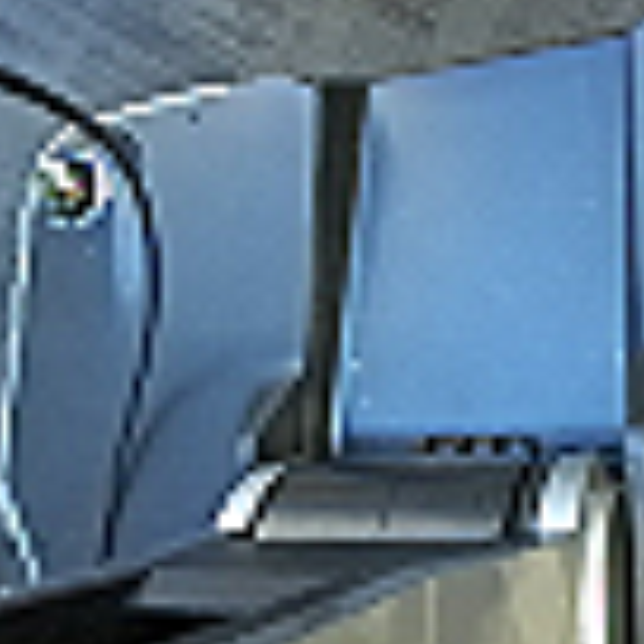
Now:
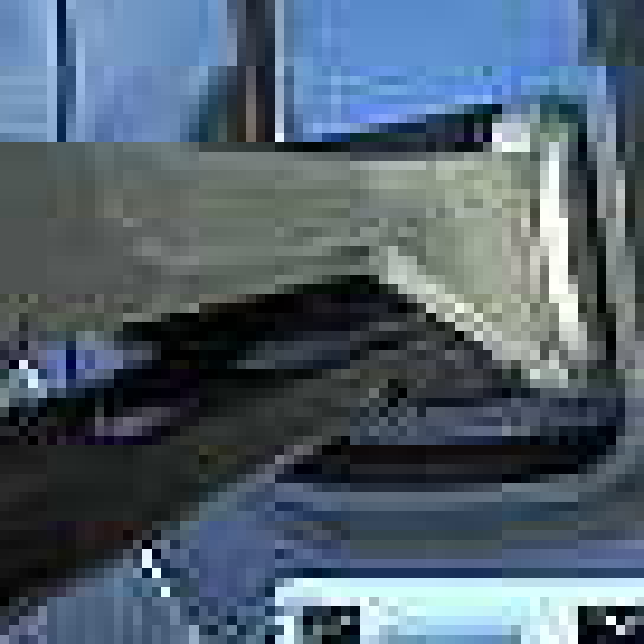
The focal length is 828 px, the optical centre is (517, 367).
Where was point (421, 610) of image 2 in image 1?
out of view
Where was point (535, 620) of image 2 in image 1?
out of view
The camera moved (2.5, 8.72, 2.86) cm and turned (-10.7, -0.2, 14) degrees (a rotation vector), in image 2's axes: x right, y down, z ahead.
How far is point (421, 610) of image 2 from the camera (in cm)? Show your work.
In image 1: out of view, so can't triangulate
Depth ≈ 43.1 cm
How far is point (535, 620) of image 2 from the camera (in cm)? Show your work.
In image 1: out of view, so can't triangulate
Depth ≈ 41.3 cm
